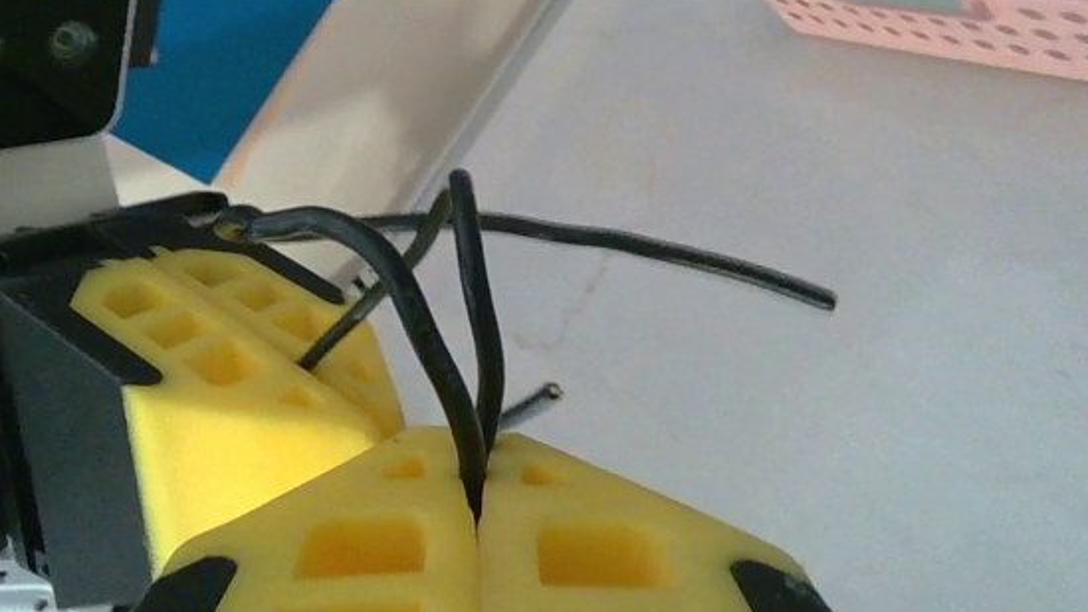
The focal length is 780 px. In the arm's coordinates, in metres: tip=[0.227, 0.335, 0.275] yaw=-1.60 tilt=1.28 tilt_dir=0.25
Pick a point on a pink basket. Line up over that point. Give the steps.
Pink basket: at (993, 0)
Where the gripper would land: below the image
Gap right in the image ≈ 0.085 m
Gap up in the image ≈ 0.201 m
Image right, in the arm's axes = (cos(yaw), sin(yaw)) = (cos(-1.60), sin(-1.60)) = (-0.029, -1.000)
Image up, in the arm's axes = (-sin(yaw), cos(yaw)) = (1.000, -0.029)
Move = gap right × image right + gap up × image up = 0.085 × (-0.029, -1.000) + 0.201 × (1.000, -0.029) = (0.199, -0.091) m
Target = tip + move = (0.227, 0.335) + (0.199, -0.091) = (0.426, 0.244) m
Length of the move = √(0.199² + (-0.091)²) = 0.219 m
Lined up already (within 0.02 m)? 0.219 ≥ 0.02, so no
